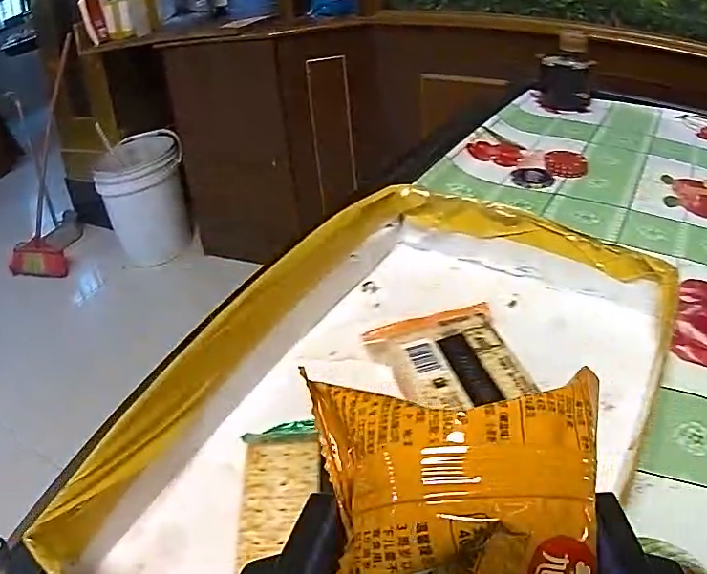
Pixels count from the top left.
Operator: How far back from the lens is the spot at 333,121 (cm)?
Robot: around 154.4 cm
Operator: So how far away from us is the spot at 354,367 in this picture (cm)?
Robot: around 30.1 cm
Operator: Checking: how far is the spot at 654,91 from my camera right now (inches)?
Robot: around 45.0 in
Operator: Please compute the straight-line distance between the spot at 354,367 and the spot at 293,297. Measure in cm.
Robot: around 4.9 cm
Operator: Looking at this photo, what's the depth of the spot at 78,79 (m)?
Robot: around 1.913 m
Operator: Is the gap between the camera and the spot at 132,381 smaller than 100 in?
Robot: yes
